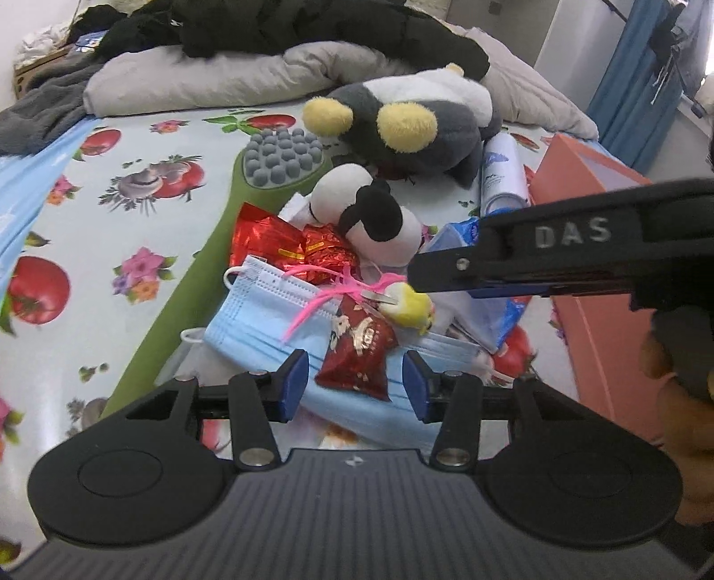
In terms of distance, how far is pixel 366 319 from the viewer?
20.6 cm

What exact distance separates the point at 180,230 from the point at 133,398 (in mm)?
166

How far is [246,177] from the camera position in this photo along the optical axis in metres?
0.279

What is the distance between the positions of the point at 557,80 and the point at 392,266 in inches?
84.47

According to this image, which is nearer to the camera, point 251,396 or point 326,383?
point 251,396

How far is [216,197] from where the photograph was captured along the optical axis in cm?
30.5

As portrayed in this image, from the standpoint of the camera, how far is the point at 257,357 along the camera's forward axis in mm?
173

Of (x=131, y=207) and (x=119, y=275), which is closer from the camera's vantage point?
(x=119, y=275)

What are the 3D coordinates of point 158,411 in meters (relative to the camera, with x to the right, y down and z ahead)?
(-0.055, 0.036, 0.075)

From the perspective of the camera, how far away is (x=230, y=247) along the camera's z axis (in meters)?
0.241

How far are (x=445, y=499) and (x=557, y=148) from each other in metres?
0.395

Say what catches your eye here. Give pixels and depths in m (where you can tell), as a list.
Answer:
- big grey plush [424,116]: 0.273 m
- green massage paddle [232,222]: 0.253 m
- blue face mask [263,312]: 0.201 m
- yellow toy [412,306]: 0.212 m
- black-and-white plush [370,219]: 0.233 m
- pink string [325,292]

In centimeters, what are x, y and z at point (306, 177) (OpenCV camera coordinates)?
(-4.6, -9.5, 29.4)

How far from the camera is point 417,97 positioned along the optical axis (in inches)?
12.31

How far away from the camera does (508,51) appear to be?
37.12 inches

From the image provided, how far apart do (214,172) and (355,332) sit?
250 millimetres

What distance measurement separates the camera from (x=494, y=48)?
90.6cm

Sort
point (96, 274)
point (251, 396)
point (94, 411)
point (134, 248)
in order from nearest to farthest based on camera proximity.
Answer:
point (251, 396), point (94, 411), point (96, 274), point (134, 248)
